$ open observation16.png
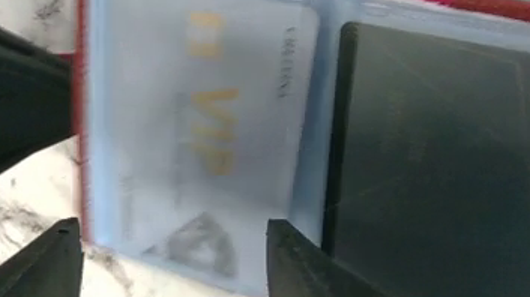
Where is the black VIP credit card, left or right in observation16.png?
right
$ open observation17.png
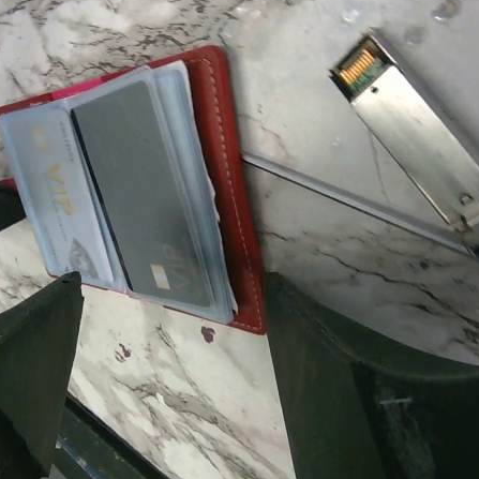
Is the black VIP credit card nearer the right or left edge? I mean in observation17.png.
left
